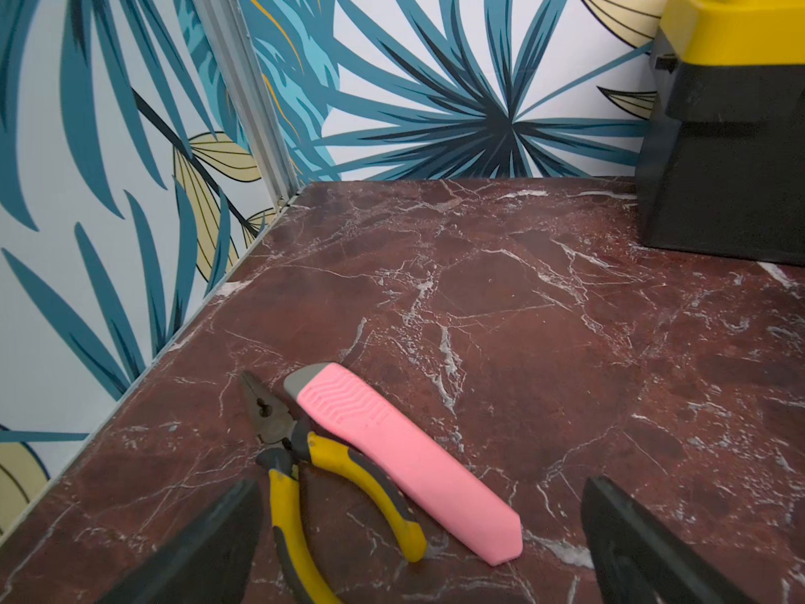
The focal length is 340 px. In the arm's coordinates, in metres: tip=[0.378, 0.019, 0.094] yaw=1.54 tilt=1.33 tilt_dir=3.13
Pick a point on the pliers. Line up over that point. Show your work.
Pliers: at (292, 443)
Spot straight below the gripper: (432, 577)
Gap right in the picture ≈ -0.077 m
Gap up in the picture ≈ 0.056 m
Picture right, in the arm's axes = (cos(yaw), sin(yaw)) = (cos(1.54), sin(1.54)) = (0.031, 1.000)
Picture up, in the arm's axes = (-sin(yaw), cos(yaw)) = (-1.000, 0.031)
Move = gap right · picture right + gap up · picture up = -0.077 · (0.031, 1.000) + 0.056 · (-1.000, 0.031) = (-0.058, -0.075) m
Goal = tip + move = (0.378, 0.019) + (-0.058, -0.075) = (0.320, -0.056) m
Distance to move = √((-0.058)² + (-0.075)²) = 0.095 m
Lined up to begin with (within 0.02 m)? 0.095 ≥ 0.02, so no
